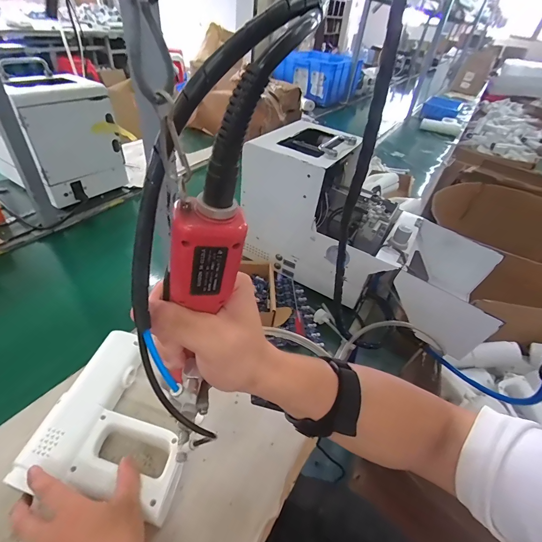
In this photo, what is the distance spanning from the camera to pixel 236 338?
199 mm

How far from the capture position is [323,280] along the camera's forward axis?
63.9 cm

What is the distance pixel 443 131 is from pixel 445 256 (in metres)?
1.715

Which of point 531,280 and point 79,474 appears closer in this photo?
point 79,474

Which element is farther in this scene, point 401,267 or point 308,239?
point 308,239

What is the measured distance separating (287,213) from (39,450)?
0.497 metres

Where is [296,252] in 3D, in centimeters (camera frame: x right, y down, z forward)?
(5.2, -3.9, 63.8)

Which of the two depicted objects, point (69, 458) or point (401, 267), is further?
point (401, 267)

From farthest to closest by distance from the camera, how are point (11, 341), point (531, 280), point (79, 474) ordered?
1. point (531, 280)
2. point (11, 341)
3. point (79, 474)

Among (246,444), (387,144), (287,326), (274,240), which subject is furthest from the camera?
(387,144)

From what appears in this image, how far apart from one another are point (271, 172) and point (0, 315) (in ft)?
2.356

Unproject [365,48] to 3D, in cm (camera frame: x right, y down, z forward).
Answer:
(64.2, -151.3, 208.3)

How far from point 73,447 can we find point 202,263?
13.57 inches

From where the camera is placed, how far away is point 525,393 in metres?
0.709

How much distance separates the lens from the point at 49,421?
0.374 meters

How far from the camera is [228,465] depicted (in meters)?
0.412

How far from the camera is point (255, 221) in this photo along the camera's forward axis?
645 millimetres

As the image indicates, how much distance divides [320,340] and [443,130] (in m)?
2.048

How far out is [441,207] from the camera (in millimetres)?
1625

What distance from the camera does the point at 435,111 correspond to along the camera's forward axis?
7.058ft

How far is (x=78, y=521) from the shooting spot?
282 millimetres

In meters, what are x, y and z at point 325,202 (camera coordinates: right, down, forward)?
(0.112, -0.140, 0.628)

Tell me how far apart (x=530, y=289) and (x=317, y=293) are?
2.784 feet
